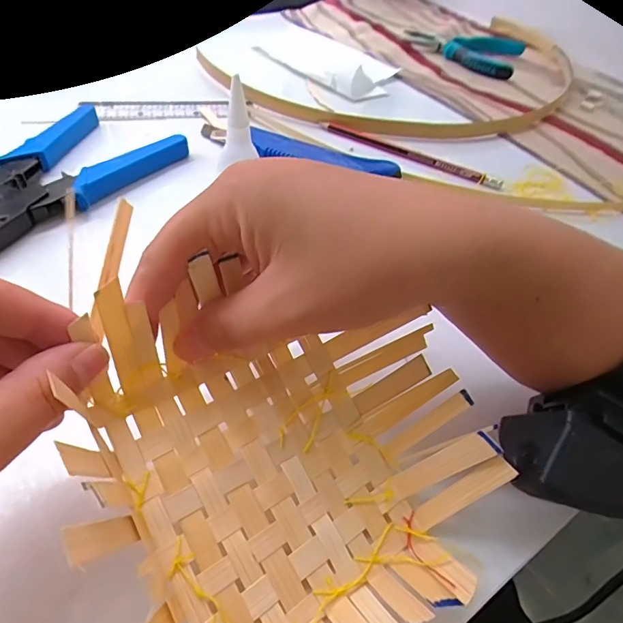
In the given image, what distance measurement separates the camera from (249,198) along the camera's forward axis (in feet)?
0.50

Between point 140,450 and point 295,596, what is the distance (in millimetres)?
80

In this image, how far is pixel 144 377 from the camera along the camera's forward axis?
0.18m

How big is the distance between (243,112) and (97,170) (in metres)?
0.12

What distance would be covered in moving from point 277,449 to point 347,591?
0.06 metres

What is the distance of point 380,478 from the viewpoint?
0.20m

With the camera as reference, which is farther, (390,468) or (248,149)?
(248,149)

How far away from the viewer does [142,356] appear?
0.18 m

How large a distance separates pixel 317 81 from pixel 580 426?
1.381ft

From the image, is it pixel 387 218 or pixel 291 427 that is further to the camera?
pixel 291 427

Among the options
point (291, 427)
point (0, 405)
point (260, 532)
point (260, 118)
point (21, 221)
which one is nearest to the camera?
point (0, 405)

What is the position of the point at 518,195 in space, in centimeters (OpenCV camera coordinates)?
(16.8, -9.5, 36.9)

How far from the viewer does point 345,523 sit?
0.613ft

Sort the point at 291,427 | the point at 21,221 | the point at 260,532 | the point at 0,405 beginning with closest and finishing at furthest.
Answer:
1. the point at 0,405
2. the point at 260,532
3. the point at 291,427
4. the point at 21,221

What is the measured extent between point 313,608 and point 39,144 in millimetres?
355

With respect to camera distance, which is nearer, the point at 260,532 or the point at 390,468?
the point at 260,532

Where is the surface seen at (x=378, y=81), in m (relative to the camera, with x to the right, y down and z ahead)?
(0.071, -0.244, 0.480)

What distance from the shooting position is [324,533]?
0.600 feet

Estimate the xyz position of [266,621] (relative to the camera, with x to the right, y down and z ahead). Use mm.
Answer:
(-16, 112, 163)

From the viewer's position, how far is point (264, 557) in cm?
17.2

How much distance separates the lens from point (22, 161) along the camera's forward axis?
0.32 m

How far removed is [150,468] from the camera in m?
0.17

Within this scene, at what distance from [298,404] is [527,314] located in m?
0.10
